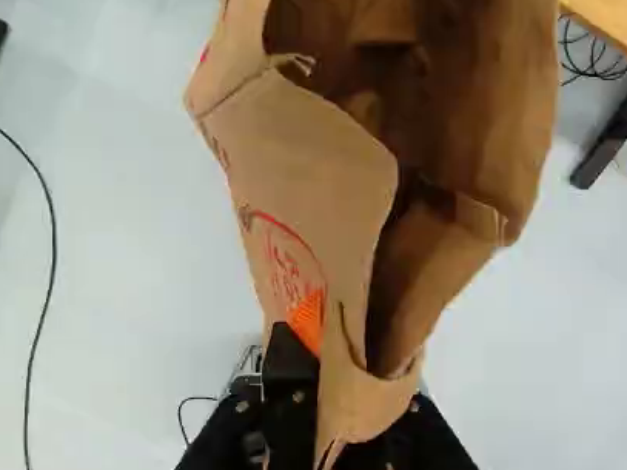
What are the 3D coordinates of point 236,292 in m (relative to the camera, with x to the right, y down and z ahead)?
(-0.286, 0.213, 1.364)

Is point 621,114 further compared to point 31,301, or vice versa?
point 31,301

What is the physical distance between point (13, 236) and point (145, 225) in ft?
1.64

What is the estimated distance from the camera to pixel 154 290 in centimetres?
137.5

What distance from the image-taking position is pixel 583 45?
122.9 cm

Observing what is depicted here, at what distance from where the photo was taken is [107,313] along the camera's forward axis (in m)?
1.40

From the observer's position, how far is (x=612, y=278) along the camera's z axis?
130.0 cm

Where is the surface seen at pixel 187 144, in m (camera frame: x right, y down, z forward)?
(-0.438, -0.314, 1.301)

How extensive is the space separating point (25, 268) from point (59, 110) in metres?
0.60

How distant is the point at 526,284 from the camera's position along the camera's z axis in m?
1.32

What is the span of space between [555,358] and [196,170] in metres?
1.51

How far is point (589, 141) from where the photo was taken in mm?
1253

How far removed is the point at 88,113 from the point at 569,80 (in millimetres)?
1647

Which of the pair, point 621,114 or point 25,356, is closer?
point 621,114

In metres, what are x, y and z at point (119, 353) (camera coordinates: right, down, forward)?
(-0.747, 0.458, 1.414)

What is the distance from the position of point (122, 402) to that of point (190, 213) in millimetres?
811

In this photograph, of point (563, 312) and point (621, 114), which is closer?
point (621, 114)

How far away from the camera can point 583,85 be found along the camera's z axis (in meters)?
1.24

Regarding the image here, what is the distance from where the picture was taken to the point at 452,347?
4.465ft

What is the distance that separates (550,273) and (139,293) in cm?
152.3

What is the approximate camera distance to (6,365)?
143.9 cm
